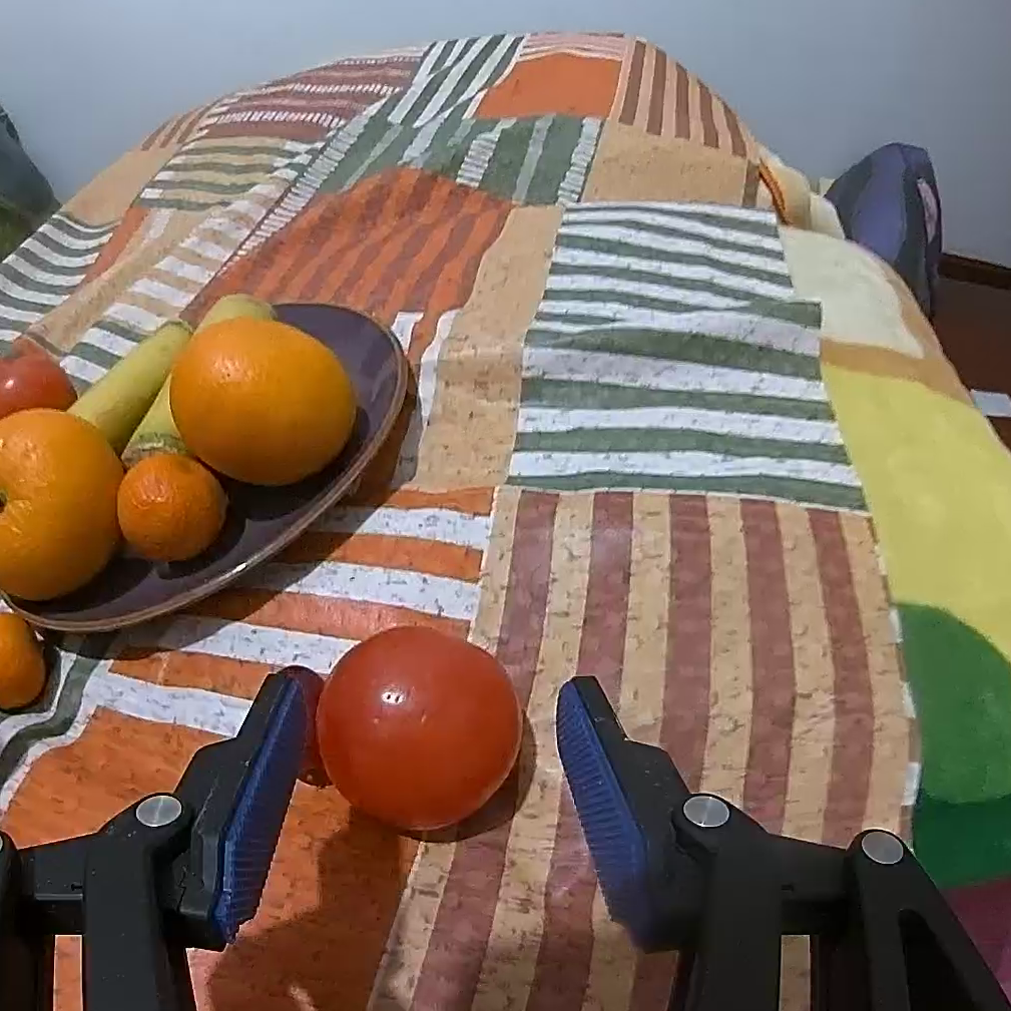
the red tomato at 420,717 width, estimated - 45 millimeters
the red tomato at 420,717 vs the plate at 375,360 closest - the red tomato
